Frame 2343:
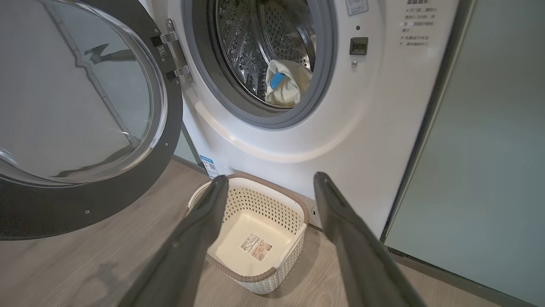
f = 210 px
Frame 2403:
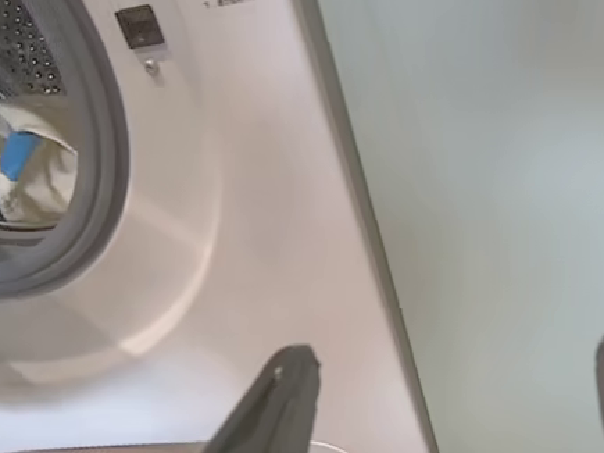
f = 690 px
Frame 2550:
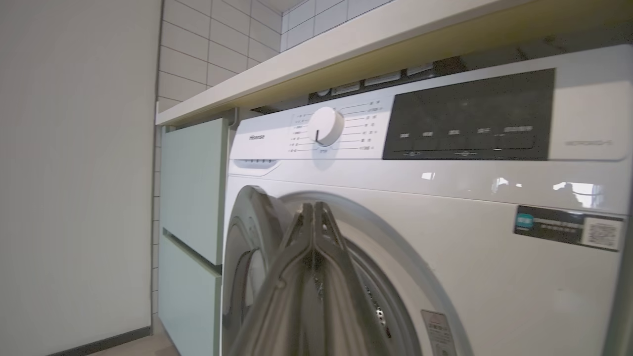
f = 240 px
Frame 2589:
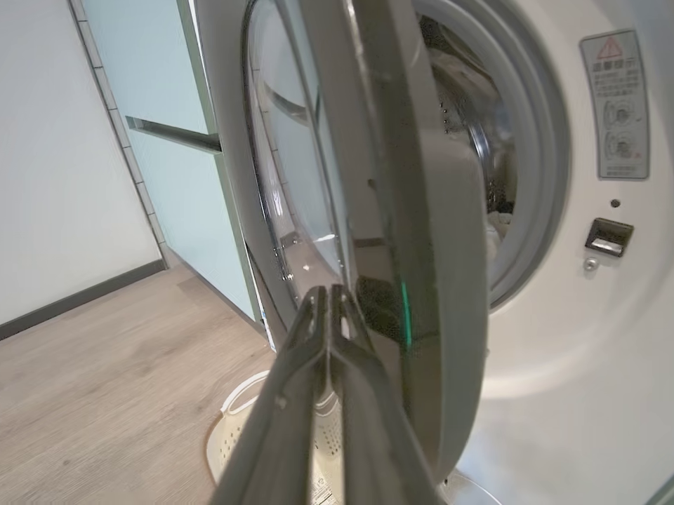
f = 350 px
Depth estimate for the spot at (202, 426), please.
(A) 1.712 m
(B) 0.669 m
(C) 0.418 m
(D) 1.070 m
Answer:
B
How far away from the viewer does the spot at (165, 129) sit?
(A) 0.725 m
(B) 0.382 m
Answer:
A
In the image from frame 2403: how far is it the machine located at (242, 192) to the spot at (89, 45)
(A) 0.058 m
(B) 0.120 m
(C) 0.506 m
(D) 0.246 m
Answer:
B
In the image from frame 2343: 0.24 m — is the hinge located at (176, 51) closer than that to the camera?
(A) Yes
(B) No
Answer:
B
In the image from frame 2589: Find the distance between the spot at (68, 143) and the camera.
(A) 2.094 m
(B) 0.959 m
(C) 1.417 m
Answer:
B
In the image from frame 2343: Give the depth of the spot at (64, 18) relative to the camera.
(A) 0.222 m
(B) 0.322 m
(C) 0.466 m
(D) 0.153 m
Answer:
B
